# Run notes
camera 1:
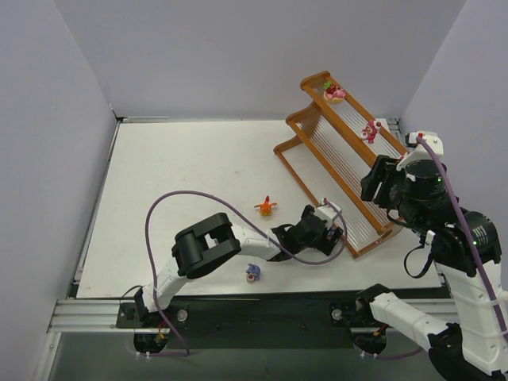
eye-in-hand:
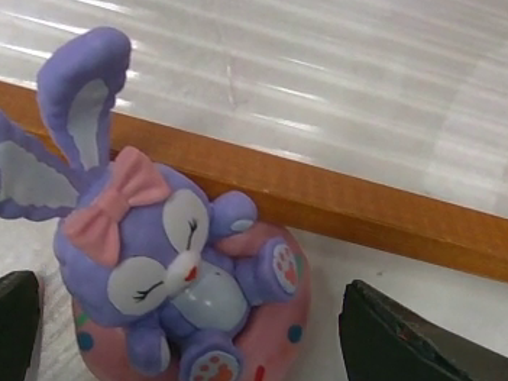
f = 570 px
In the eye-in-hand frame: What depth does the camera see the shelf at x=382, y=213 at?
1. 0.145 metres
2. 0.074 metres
1. 0.145 metres
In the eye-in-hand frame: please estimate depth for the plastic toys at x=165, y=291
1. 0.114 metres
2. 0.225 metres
1. 0.114 metres
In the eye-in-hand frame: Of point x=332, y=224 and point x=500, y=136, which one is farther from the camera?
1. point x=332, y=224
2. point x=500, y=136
2. point x=500, y=136
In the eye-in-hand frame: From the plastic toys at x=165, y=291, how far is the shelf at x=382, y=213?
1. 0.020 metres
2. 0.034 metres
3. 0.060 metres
3. 0.060 metres
